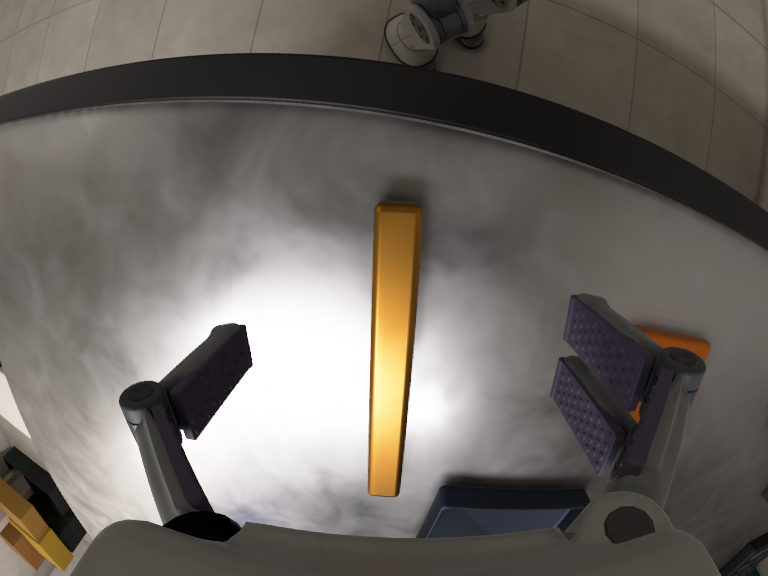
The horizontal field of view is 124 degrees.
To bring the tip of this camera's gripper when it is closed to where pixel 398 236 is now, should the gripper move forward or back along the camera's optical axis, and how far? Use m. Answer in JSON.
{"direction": "forward", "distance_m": 0.027}

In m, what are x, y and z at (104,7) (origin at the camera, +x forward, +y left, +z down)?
(0.772, 1.106, -1.110)

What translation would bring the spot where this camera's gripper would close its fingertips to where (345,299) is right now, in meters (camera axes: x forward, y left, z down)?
(0.059, 0.028, -0.017)

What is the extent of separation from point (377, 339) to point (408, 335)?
1.5 cm

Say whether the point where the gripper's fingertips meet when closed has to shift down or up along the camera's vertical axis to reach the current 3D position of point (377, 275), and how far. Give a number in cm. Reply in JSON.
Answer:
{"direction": "up", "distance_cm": 2.8}

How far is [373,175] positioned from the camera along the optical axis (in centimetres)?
16.6

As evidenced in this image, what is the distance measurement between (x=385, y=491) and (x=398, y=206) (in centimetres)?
18.0

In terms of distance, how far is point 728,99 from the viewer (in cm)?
75.5

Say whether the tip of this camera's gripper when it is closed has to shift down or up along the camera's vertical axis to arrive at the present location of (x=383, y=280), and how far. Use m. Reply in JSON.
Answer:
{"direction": "up", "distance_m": 0.026}

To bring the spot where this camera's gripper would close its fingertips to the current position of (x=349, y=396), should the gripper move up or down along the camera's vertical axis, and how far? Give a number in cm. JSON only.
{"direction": "down", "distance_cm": 4.3}

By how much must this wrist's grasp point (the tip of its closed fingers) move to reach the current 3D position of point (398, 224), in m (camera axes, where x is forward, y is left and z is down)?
(0.025, 0.001, -0.050)

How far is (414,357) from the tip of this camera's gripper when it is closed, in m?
0.07

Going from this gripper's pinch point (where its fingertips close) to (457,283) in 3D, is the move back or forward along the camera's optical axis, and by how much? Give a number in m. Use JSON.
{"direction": "forward", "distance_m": 0.053}

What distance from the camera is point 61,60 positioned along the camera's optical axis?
83.7 centimetres

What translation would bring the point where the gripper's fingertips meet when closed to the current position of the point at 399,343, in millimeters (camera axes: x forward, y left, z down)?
(44, 0, 4)

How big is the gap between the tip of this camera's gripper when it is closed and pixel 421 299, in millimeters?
60

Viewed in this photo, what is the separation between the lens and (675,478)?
231 millimetres

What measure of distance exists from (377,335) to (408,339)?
0.01 metres

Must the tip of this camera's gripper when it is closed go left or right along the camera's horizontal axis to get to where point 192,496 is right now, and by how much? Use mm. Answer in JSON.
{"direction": "left", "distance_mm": 44}

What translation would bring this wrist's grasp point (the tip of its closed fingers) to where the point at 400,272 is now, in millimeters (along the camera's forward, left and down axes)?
(32, 0, -30)
